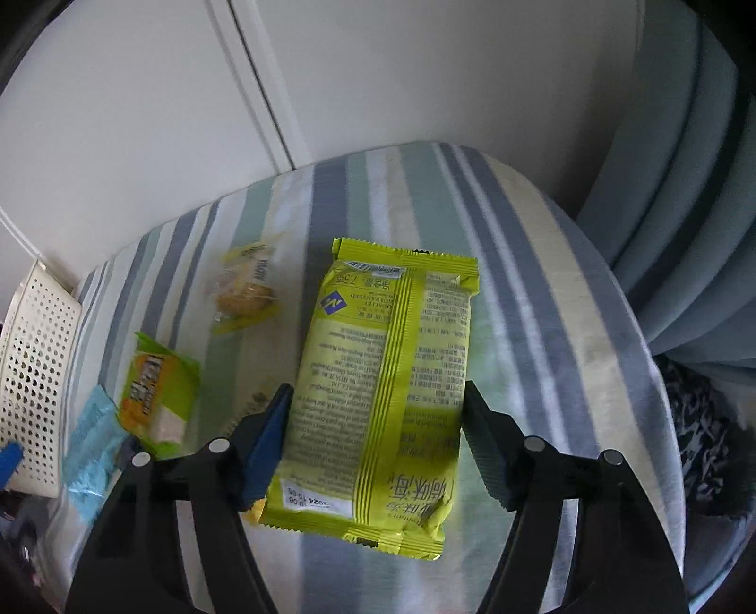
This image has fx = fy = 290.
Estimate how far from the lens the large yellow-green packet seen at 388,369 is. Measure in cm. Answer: 10.8
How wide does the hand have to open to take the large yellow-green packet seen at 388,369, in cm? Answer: 6.4
